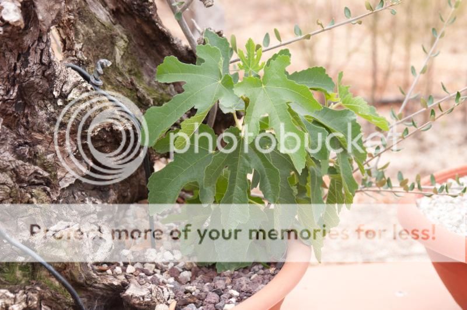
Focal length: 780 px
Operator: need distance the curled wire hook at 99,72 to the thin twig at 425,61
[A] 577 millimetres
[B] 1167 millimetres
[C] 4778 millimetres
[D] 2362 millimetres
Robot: A
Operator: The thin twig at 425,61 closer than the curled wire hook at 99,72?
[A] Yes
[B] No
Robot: B
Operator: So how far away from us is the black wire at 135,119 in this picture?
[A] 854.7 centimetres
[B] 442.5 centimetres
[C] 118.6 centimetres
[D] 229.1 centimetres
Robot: C
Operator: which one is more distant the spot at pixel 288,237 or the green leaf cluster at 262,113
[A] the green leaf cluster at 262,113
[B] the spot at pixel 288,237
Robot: B
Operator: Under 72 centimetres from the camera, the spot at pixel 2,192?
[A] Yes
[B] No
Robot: B
